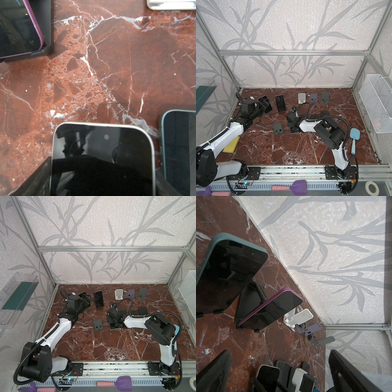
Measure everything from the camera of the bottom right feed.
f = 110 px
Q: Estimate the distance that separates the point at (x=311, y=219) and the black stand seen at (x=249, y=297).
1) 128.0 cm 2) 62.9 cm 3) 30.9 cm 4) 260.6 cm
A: 3
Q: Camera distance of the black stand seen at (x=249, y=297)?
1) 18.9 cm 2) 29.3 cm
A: 2
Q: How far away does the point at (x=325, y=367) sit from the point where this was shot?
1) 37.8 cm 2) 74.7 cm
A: 2
